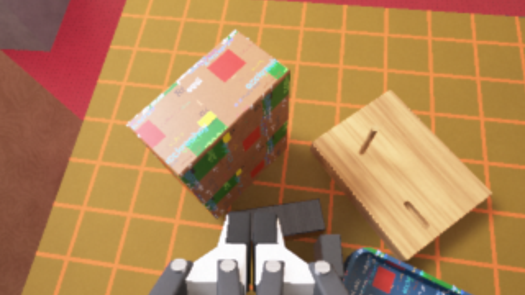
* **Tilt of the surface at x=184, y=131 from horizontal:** 0°
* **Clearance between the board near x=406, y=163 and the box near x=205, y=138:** 0.8 in
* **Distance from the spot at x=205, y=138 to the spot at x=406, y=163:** 6.6 in
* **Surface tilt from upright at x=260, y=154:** 0°
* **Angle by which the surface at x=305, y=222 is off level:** 1°
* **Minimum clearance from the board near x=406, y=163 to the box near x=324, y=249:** 1.3 in
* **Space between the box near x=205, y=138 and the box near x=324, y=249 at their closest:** 2.7 in
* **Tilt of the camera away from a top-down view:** 22°
